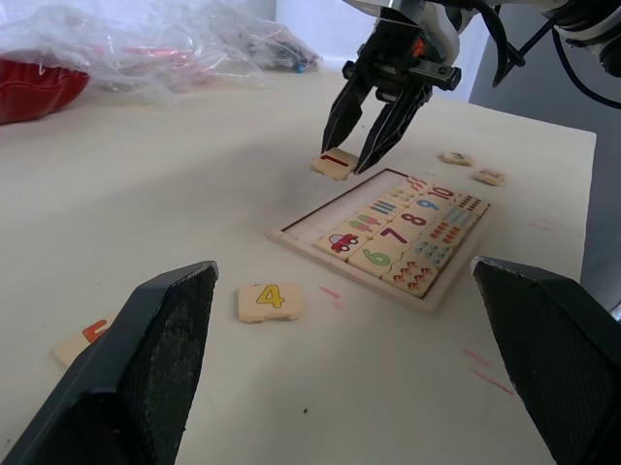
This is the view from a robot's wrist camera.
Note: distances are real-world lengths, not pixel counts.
Pixel (266, 345) to pixel (223, 67), how far?
Answer:
57.9 cm
Farther one, pixel (270, 269) or pixel (170, 111)?
Answer:
pixel (170, 111)
What's the distance to pixel (223, 67) from the camera position?
Answer:
64.8 cm
Range to pixel (266, 345)?
Answer:
19.4 cm
pixel (506, 220) or pixel (507, 264) nearer to camera
Answer:
pixel (507, 264)
distance from camera to pixel (122, 283)?
Answer:
21.8 cm
